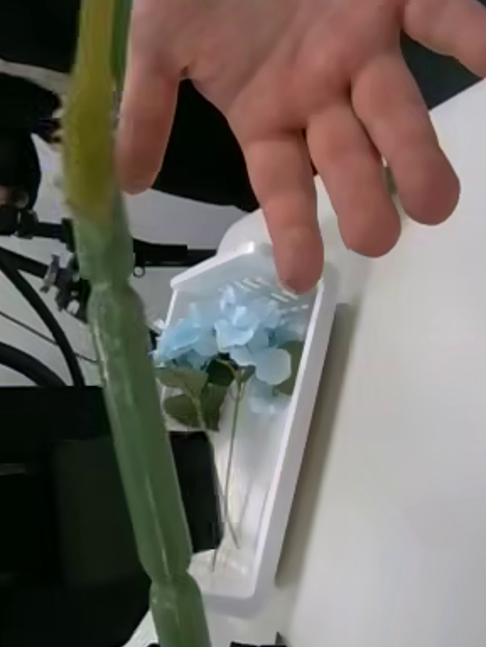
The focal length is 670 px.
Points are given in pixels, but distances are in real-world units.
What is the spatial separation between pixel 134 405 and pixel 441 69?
224.6 cm

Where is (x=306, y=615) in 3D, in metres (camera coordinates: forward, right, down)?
(0.608, 0.058, 0.270)

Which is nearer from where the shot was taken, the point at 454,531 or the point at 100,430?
the point at 100,430

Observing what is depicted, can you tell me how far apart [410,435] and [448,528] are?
0.297ft

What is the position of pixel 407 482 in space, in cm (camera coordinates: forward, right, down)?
(54.4, 13.3, 13.0)

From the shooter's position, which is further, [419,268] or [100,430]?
[419,268]

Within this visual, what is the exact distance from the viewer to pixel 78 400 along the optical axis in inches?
6.44

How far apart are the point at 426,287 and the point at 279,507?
250mm

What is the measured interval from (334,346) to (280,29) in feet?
1.501

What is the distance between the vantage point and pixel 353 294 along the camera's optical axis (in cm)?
71.3

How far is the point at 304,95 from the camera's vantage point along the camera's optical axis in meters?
0.291

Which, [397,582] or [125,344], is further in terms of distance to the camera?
[397,582]

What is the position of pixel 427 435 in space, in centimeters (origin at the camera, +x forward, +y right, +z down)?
(54.1, 14.8, 9.1)

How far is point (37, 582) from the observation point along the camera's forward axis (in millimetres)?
145

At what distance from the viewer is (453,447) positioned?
0.512m

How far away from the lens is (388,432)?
1.924 feet

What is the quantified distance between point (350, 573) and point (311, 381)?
0.614 feet

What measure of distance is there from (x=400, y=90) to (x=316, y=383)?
1.427 feet

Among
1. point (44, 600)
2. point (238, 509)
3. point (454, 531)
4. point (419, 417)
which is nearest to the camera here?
point (44, 600)

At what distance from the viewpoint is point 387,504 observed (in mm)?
559

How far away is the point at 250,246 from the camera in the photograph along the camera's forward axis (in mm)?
714

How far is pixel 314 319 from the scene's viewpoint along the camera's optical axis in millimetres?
688

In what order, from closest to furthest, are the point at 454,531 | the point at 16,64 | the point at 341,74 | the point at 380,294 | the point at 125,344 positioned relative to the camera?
1. the point at 125,344
2. the point at 341,74
3. the point at 454,531
4. the point at 380,294
5. the point at 16,64
